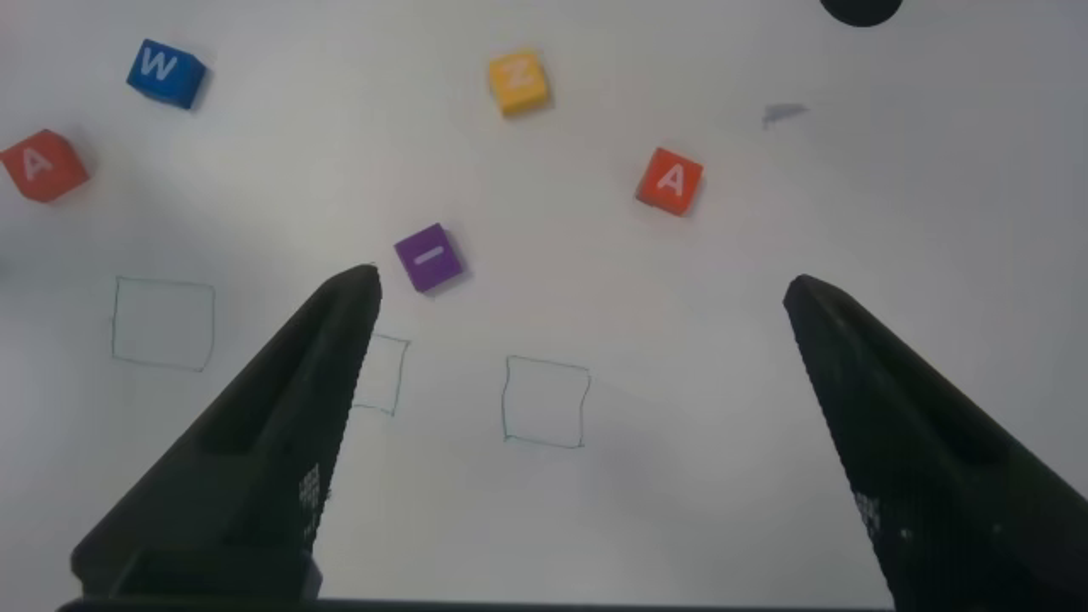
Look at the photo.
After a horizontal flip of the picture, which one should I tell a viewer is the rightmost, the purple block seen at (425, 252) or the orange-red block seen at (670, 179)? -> the purple block
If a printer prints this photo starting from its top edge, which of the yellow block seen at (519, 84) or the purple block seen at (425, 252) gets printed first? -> the yellow block
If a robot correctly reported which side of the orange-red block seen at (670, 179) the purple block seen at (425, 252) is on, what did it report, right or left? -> left
